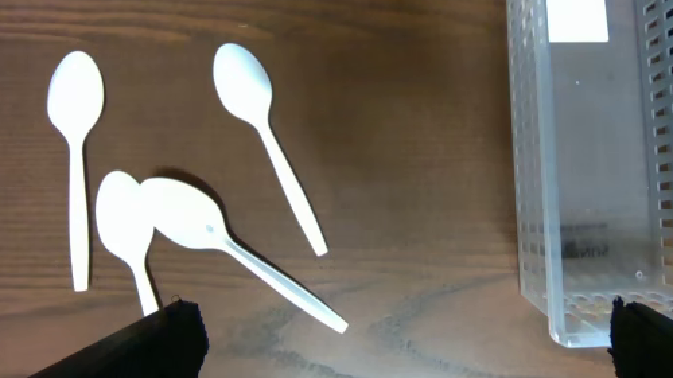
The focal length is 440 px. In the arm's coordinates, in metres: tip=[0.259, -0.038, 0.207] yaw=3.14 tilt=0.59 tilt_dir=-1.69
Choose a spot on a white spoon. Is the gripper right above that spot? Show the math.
White spoon: pixel (186, 213)
Spot straight below the gripper: (376, 257)
Offset right in the image ≈ -0.132 m
Offset up in the image ≈ 0.029 m
Image right, in the arm's axes = (cos(yaw), sin(yaw)) = (cos(3.14), sin(3.14)) = (-1.000, 0.002)
Image up, in the arm's axes = (-sin(yaw), cos(yaw)) = (-0.002, -1.000)
Move = offset right * image right + offset up * image up = -0.132 * (-1.000, 0.002) + 0.029 * (-0.002, -1.000) = (0.132, -0.029) m
Goal = tip + move = (0.259, -0.038) + (0.132, -0.029) = (0.391, -0.067) m
Length of the move = sqrt(0.132^2 + (-0.029)^2) = 0.135 m
Lined up (within 0.02 m)? 0.135 >= 0.02, so no
